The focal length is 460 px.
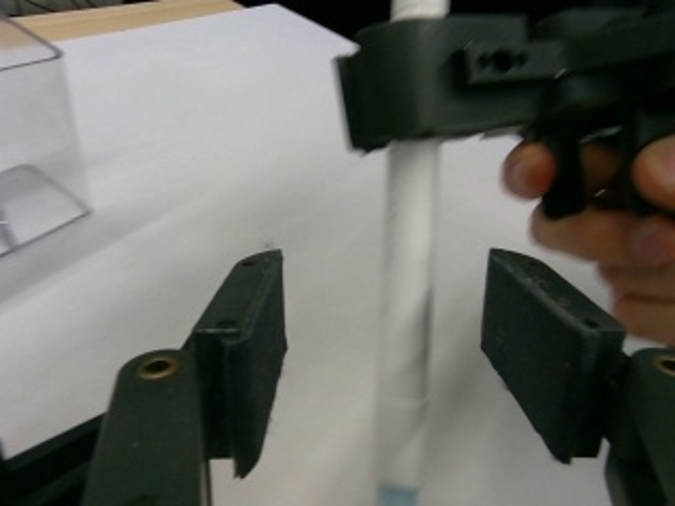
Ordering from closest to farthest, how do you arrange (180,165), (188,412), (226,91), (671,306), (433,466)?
1. (188,412)
2. (671,306)
3. (433,466)
4. (180,165)
5. (226,91)

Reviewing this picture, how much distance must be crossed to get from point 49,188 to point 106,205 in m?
0.038

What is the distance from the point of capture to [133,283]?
0.224 meters

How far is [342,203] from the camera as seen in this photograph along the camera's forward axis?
30.1 centimetres

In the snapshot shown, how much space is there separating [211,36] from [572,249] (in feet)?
1.314

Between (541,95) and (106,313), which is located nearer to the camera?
(541,95)

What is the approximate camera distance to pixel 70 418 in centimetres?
17.4

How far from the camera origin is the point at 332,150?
343 millimetres

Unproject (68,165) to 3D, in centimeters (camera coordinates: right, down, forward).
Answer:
(-12.8, -4.2, 22.0)

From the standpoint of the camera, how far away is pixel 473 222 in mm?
317

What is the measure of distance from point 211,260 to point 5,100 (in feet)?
0.361

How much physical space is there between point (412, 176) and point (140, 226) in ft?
0.622

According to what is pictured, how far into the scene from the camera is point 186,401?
0.206 feet

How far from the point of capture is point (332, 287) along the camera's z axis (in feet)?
0.814

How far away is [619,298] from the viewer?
0.159m

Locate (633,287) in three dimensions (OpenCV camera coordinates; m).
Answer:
(0.099, 0.012, 0.150)

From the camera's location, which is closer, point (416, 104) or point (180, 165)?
point (416, 104)
